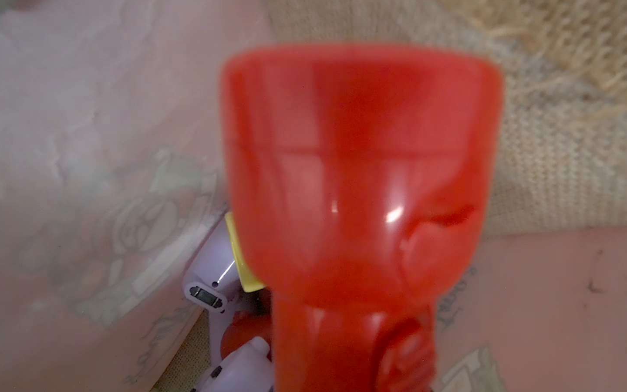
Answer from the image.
Input: Work out how far the spot at pixel (154, 194) is from the camera's viewpoint. I need it in cm.
Output: 15.6
Input: How much more remote from the camera is the spot at pixel (127, 365) than the spot at pixel (123, 217), in cm?
Output: 5.0
Input: What is the distance between the spot at pixel (131, 265) and the spot at pixel (453, 27), measured point to point, in cm?
Output: 18.0
